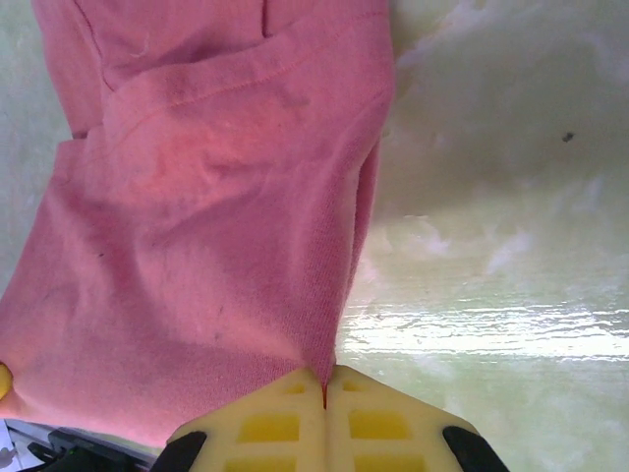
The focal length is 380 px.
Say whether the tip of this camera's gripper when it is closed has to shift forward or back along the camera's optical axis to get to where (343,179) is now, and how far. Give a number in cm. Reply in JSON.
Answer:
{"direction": "forward", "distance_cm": 5.0}

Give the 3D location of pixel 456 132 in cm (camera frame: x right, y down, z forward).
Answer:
(5.6, -4.2, 15.2)

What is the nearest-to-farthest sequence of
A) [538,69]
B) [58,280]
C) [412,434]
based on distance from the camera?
[412,434], [538,69], [58,280]

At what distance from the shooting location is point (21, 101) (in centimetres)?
35.3

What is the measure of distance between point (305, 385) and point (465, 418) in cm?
13.1

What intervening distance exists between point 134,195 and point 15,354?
0.386 feet

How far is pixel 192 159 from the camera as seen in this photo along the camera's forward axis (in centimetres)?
21.1

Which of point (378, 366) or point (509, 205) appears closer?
point (509, 205)

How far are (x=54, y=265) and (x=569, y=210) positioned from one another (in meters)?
0.293

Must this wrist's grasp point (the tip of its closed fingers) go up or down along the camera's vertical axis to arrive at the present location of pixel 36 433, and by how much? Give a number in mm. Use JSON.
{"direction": "down", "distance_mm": 249}

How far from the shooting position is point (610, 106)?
0.125 m

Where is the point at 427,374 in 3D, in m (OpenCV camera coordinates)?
(0.053, 0.066, 0.183)

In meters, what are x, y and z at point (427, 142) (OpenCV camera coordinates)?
(0.046, -0.039, 0.160)

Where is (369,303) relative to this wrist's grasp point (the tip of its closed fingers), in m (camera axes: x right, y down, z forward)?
(0.024, -0.003, 0.099)

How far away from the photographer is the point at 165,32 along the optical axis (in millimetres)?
216

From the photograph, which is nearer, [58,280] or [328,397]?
[328,397]

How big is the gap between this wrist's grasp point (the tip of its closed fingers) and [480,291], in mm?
97

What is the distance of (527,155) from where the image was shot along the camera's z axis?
0.141 m

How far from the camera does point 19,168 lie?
1.274 ft

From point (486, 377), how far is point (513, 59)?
0.129 meters

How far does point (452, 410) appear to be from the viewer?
180 mm

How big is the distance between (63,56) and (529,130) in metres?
0.303

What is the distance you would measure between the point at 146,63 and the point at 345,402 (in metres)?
0.229

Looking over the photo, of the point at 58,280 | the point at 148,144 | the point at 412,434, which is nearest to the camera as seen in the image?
the point at 412,434

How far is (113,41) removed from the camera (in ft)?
0.790

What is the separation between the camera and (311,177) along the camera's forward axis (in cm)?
17.3

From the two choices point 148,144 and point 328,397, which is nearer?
point 328,397
